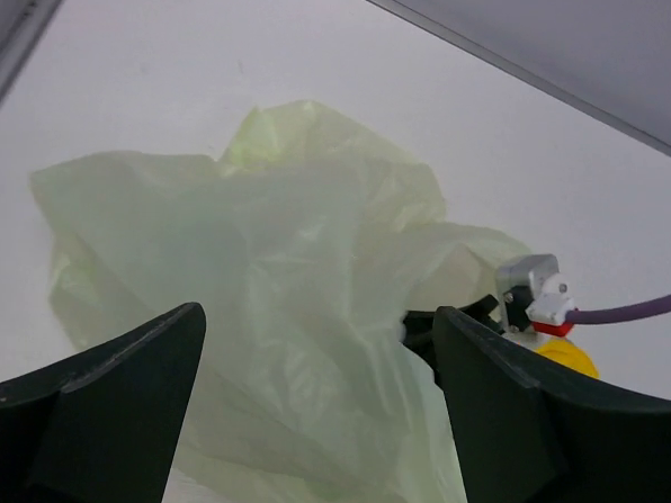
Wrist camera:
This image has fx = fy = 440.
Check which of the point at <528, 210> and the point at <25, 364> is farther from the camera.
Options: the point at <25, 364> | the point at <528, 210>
the point at <528, 210>

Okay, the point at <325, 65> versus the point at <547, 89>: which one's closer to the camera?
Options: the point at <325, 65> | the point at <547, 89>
the point at <325, 65>

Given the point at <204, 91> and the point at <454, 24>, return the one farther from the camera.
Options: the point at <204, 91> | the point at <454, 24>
the point at <454, 24>

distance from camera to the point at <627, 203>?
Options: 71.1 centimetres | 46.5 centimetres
71.1 centimetres

